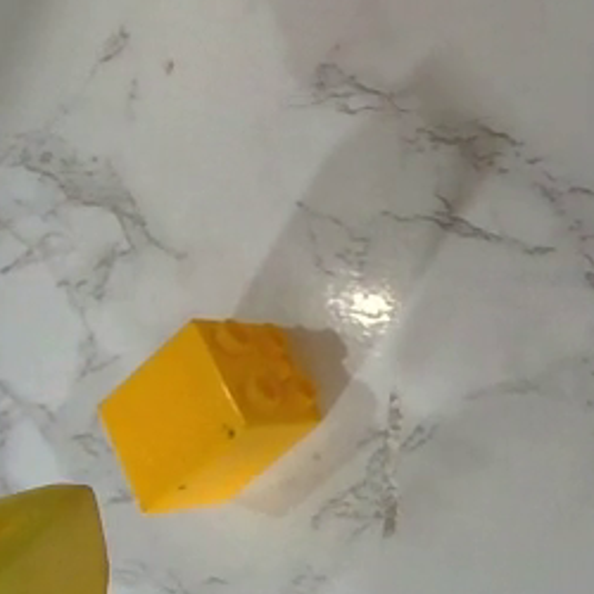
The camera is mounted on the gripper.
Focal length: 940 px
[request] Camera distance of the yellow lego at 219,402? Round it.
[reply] Looks like 22 centimetres.
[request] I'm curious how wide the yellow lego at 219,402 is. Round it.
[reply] Close to 5 centimetres.
